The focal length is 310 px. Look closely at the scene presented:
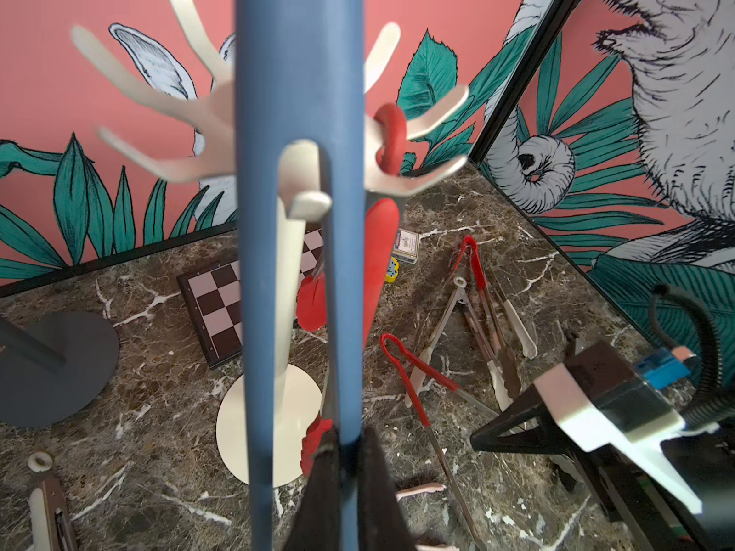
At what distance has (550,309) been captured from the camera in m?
0.61

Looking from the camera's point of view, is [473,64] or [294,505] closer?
[294,505]

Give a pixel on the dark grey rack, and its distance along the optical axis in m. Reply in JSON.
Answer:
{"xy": [52, 368], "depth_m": 0.357}

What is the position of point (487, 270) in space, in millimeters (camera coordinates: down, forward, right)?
(-11, 631, 233)

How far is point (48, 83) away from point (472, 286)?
2.149 ft

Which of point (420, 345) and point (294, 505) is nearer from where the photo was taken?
point (294, 505)

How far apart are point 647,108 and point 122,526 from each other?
0.95m

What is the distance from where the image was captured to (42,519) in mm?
282

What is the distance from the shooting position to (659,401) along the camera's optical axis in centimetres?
16.4

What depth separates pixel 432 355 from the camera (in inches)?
19.98

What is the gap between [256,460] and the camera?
3.37 inches

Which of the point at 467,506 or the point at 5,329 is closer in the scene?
the point at 5,329

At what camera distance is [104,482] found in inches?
12.91

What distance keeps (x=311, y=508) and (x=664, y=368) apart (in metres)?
0.19

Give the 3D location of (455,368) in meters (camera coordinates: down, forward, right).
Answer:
(0.137, 0.504, 0.135)

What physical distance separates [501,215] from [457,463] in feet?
1.66

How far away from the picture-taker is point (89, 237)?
44.3 cm

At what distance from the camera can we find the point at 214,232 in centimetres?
55.2
